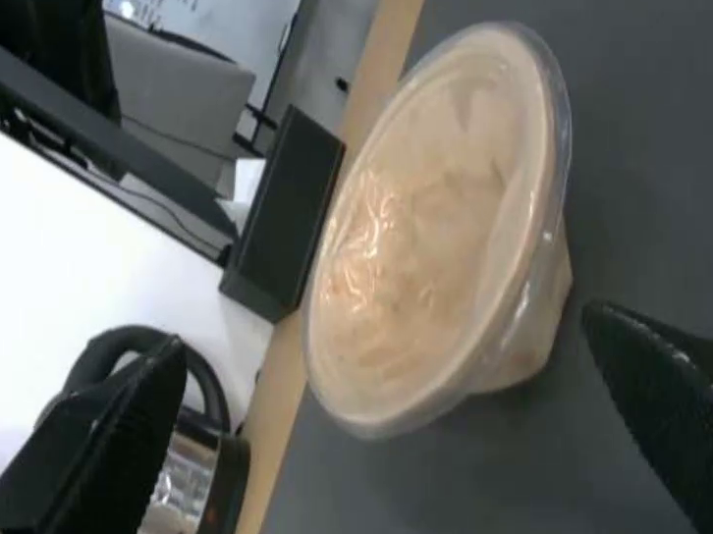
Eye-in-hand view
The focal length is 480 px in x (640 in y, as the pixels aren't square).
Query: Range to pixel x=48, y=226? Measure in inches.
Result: 23.5 inches
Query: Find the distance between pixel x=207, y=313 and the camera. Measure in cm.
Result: 66.8 centimetres
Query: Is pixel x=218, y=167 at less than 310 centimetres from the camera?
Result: yes
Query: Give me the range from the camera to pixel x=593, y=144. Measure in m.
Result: 0.232 metres
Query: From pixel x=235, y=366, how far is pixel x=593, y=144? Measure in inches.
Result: 21.1 inches
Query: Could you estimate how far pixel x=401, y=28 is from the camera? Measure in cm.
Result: 66.4 centimetres
